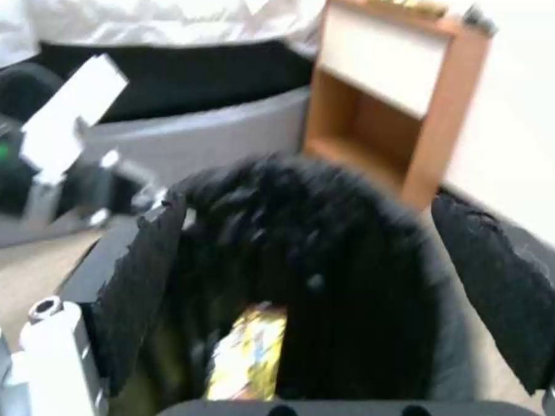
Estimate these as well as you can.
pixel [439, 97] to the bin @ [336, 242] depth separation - 48.8 centimeters
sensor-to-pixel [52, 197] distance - 20.7 centimeters
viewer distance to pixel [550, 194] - 85.4 centimeters
